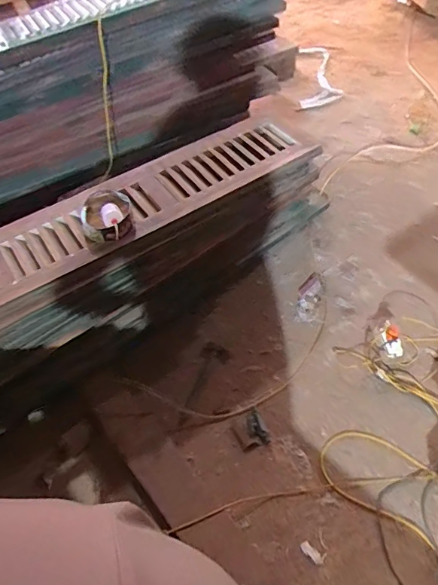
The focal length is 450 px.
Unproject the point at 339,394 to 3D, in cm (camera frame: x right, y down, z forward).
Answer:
(40.6, 34.2, 152.4)

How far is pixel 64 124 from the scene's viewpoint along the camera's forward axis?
73.75 inches

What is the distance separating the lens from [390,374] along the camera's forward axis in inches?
59.60

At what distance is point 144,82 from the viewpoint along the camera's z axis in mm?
1954

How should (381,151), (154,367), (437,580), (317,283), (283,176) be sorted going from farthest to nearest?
(381,151) > (317,283) > (154,367) > (283,176) > (437,580)

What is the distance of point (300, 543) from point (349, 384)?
1.704 ft

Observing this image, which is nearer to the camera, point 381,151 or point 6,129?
point 6,129

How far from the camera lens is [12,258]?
1.222m

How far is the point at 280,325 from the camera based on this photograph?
1.720 meters

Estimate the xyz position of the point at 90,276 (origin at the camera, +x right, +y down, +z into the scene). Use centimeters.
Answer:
(-34.3, -4.3, 121.3)

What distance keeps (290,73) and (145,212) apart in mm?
1752

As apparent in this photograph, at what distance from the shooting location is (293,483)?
1367mm

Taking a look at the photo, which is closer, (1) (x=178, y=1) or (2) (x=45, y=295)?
(2) (x=45, y=295)

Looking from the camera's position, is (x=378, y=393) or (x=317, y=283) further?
(x=317, y=283)

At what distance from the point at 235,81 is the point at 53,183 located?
971mm

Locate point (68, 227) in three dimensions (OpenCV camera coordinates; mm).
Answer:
(-430, -186, 1295)

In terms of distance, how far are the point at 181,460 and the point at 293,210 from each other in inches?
40.90

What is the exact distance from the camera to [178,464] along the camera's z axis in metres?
1.437

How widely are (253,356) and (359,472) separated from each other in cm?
51.0

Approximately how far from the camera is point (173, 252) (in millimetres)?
1357

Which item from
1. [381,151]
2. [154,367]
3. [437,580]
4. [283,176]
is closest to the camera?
[437,580]

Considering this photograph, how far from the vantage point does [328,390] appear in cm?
153.7

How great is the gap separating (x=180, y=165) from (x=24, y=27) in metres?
0.745
